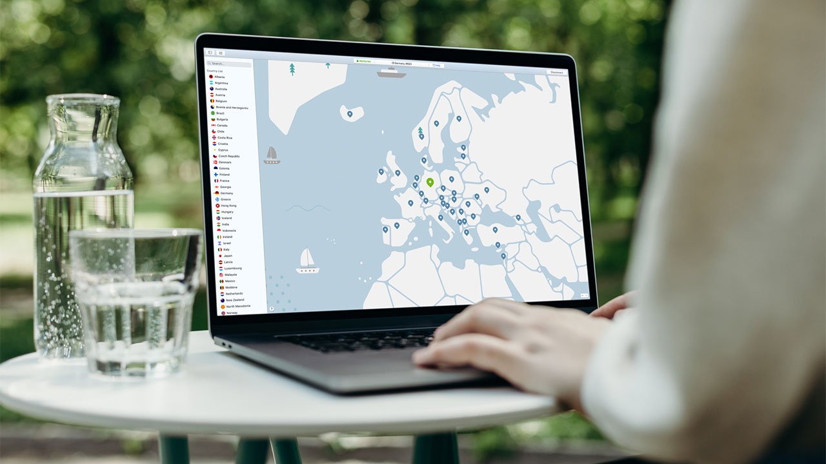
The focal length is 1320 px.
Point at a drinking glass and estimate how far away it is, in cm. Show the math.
Position in the image: (135, 296)
Edges: (135, 229), (136, 376)
Size in pixels = √((136 - 135)² + (376 - 229)²) = 147 px
Real size ≈ 10.8 cm
Depth = focal length × real size / size in pixels = 1320 × 10.8 / 147 = 97.0 cm
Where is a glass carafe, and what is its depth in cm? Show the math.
Position in the image: (73, 205)
Edges: (51, 358), (93, 96)
Size in pixels = √((93 - 51)² + (358 - 96)²) = 265 px
Real size ≈ 22.9 cm
Depth = focal length × real size / size in pixels = 1320 × 22.9 / 265 = 114.1 cm
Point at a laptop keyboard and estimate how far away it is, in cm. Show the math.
Position in the image: (362, 340)
Edges: (279, 338), (432, 337)
Size in pixels = √((432 - 279)² + (338 - 337)²) = 153 px
Real size ≈ 12.4 cm
Depth = focal length × real size / size in pixels = 1320 × 12.4 / 153 = 107.0 cm
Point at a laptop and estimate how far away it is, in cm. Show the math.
Position in the image: (383, 199)
Edges: (205, 222), (584, 173)
Size in pixels = √((584 - 205)² + (222 - 173)²) = 382 px
Real size ≈ 34.1 cm
Depth = focal length × real size / size in pixels = 1320 × 34.1 / 382 = 117.8 cm
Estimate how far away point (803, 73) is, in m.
0.78
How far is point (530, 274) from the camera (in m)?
1.21
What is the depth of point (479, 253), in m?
1.20
